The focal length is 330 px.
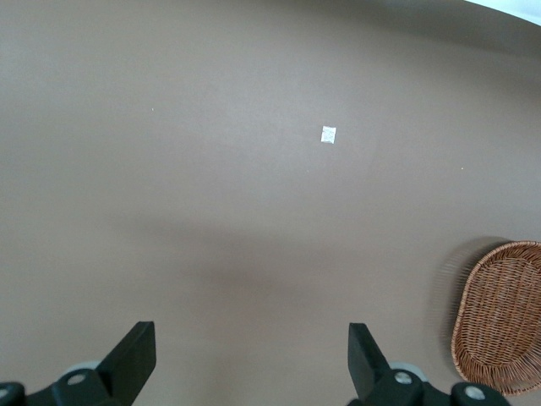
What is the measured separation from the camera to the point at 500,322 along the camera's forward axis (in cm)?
64.5

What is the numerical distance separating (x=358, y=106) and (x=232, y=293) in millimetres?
411

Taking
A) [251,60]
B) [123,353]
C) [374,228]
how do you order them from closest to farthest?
[123,353] < [251,60] < [374,228]

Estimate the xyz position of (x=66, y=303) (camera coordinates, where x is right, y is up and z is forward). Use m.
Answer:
(-0.386, -0.179, 0.609)

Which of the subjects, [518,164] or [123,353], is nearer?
[123,353]

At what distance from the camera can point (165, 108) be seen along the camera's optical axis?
56.9 cm

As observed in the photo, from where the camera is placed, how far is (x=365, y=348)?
115 millimetres

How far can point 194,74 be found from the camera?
1.847 ft

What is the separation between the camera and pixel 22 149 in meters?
0.572

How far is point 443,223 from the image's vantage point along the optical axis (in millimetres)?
614

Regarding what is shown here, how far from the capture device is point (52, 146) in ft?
1.879

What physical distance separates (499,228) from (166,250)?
627 millimetres

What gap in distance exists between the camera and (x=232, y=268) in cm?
61.2

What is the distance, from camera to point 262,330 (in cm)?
63.0

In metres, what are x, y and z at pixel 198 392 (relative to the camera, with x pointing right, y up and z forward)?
(-0.146, -0.363, 0.638)

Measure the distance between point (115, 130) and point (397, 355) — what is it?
0.682m

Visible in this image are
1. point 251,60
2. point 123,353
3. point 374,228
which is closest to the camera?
point 123,353

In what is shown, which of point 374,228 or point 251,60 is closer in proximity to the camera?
point 251,60

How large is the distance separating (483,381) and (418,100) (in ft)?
1.819

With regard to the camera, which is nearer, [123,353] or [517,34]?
[123,353]

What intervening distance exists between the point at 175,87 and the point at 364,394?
56.6cm

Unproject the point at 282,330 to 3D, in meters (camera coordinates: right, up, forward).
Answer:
(0.019, -0.237, 0.631)

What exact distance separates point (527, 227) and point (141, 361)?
73.5 centimetres
